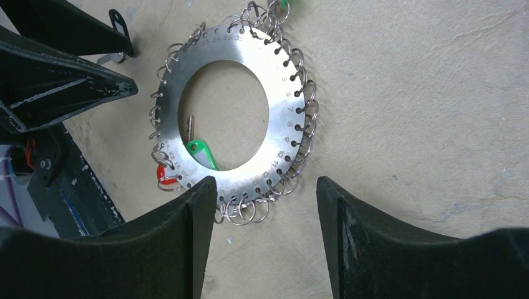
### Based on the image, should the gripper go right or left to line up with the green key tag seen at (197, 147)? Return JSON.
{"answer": "left"}

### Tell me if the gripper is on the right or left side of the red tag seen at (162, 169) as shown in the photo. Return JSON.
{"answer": "right"}

